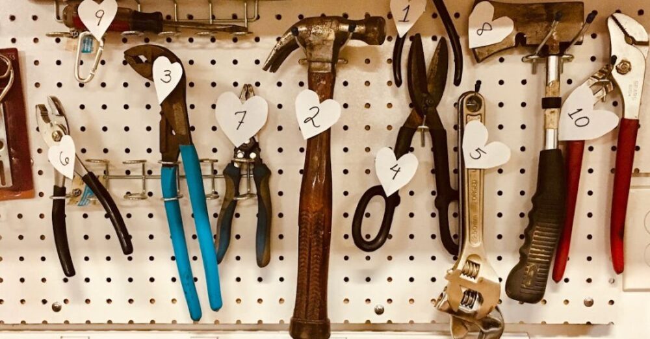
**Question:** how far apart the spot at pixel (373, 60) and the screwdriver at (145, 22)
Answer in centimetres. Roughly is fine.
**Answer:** 25 cm

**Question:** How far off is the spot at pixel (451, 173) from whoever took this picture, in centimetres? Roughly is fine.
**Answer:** 81 cm

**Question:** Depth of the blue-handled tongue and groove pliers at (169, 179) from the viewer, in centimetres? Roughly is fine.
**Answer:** 77 cm

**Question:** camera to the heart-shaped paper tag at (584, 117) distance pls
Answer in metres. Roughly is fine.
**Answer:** 0.76 m

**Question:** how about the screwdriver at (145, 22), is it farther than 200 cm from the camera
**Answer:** no

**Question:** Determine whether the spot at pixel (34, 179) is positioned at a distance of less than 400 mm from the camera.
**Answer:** no

